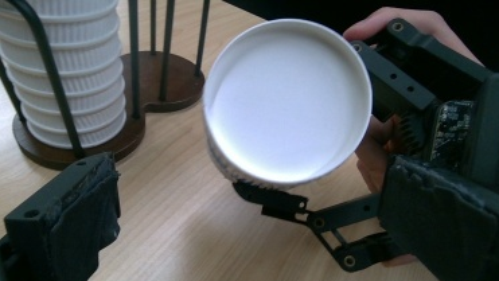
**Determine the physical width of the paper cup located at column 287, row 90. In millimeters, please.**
Approximately 57 millimetres

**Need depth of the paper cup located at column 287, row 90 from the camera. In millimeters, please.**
Approximately 106 millimetres

